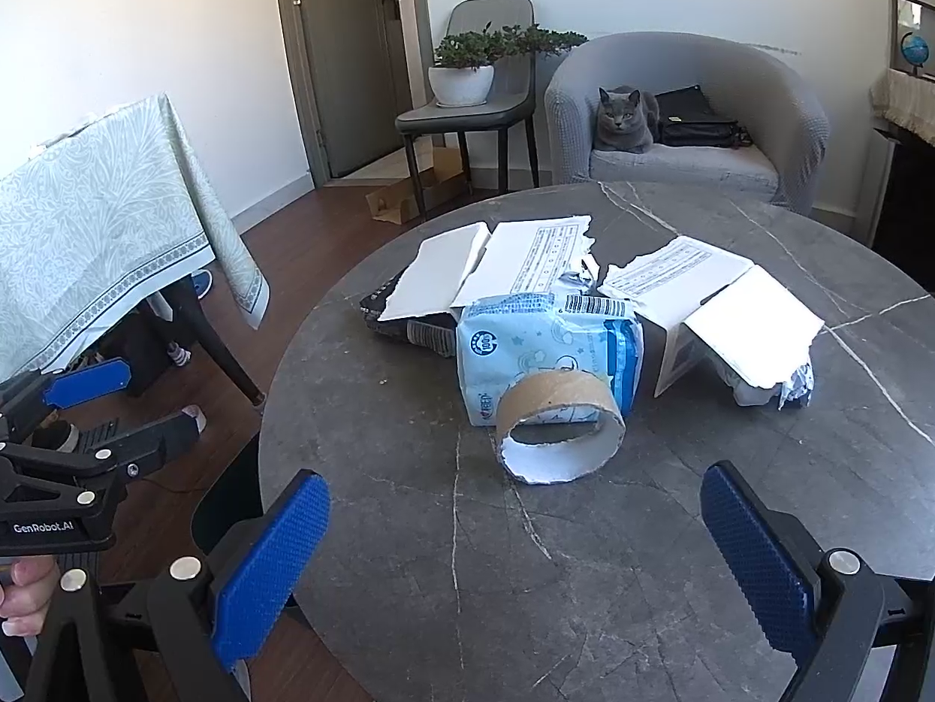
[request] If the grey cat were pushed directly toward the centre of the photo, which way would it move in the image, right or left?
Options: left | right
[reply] left
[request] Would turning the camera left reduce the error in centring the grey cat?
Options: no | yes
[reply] no
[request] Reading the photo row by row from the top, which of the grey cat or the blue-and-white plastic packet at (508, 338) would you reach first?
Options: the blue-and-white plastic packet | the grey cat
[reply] the grey cat
